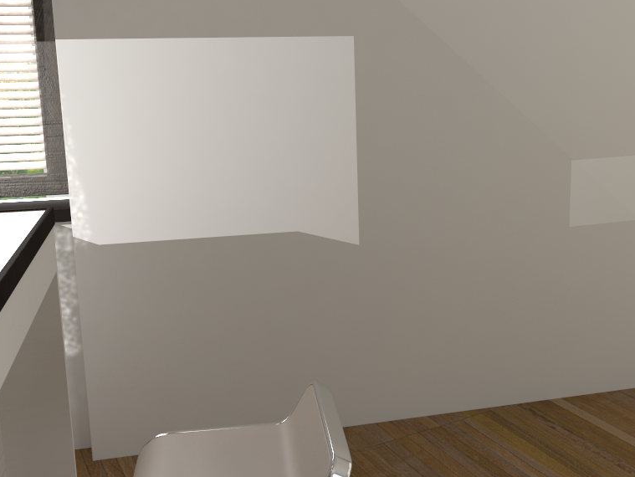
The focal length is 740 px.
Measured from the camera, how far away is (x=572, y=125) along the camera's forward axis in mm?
3144

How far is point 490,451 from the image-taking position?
119 inches

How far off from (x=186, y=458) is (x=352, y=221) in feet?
5.21

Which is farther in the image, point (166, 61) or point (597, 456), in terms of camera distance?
point (597, 456)

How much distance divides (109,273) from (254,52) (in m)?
1.01

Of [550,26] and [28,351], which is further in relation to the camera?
[550,26]

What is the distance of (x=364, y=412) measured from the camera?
3250mm

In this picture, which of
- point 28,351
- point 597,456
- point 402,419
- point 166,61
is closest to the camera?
point 28,351

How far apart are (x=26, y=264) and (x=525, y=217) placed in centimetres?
213

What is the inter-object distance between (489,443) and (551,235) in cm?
93

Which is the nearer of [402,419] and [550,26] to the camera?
[550,26]

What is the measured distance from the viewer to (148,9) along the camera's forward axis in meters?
2.69

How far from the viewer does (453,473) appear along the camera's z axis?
2.87 meters

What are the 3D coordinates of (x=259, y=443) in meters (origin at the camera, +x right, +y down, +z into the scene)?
(-0.13, 0.45, 1.65)

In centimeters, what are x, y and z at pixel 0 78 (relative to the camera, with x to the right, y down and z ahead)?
(-123, -62, 293)

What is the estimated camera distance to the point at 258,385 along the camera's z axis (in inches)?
123

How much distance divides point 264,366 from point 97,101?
4.08ft

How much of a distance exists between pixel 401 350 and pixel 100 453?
130 centimetres

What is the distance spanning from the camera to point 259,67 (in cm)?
282

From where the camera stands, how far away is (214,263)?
296cm

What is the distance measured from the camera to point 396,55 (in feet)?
9.57

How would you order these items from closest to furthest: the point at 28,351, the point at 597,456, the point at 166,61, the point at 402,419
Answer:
1. the point at 28,351
2. the point at 166,61
3. the point at 597,456
4. the point at 402,419

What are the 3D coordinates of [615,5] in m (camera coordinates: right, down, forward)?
(1.26, -0.99, 3.06)
